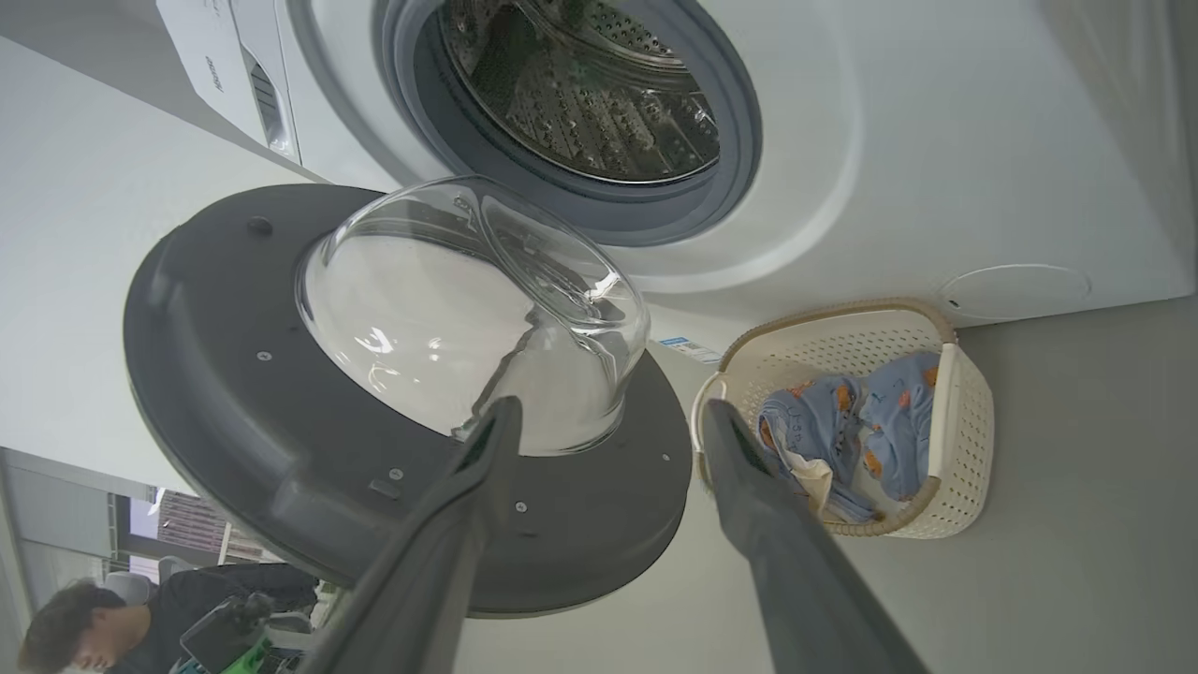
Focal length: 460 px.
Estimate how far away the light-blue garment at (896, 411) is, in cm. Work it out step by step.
Real size ≈ 13.6 cm
Edge pixels: (888, 495), (902, 357)
Apparent size = √((902 - 888)² + (495 - 357)²) = 139 px
Depth = focal length × real size / apparent size = 460 × 13.6 / 139 = 45.0 cm
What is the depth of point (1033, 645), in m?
0.342
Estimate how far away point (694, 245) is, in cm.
49.5
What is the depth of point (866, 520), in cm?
46.0
